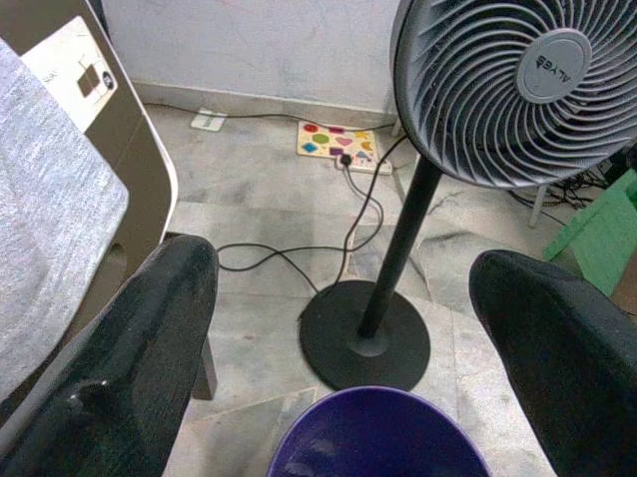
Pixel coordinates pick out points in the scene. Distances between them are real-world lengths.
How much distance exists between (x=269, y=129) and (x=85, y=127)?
3.770 feet

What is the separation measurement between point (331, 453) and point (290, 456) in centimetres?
14.0

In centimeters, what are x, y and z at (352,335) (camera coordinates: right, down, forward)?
(7.6, 21.3, 88.9)

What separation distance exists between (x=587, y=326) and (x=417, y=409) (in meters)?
0.52

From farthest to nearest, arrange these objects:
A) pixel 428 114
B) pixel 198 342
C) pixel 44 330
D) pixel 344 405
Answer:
pixel 344 405 → pixel 428 114 → pixel 44 330 → pixel 198 342

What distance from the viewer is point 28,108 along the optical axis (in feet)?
0.62

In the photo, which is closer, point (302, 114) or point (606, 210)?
point (606, 210)

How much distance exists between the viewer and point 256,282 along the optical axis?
96.6 cm

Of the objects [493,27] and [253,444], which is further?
[253,444]

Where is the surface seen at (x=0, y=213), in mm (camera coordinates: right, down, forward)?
(-121, -10, 157)

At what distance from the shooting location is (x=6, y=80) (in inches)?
7.22

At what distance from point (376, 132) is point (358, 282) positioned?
0.69 meters

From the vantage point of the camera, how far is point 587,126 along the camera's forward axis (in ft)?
1.28

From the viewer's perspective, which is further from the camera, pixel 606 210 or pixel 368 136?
pixel 368 136

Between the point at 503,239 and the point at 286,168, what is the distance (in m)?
0.68

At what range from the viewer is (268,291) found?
95.4 centimetres

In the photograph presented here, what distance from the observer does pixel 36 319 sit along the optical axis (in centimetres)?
16.5

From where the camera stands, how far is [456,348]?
92.6 cm

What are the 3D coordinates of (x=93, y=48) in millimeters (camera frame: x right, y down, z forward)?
(-156, -132, 284)

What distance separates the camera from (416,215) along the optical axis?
0.62 metres

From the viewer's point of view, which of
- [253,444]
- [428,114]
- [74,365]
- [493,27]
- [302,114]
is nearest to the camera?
[74,365]

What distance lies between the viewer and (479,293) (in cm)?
10.1

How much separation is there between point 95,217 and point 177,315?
0.16m
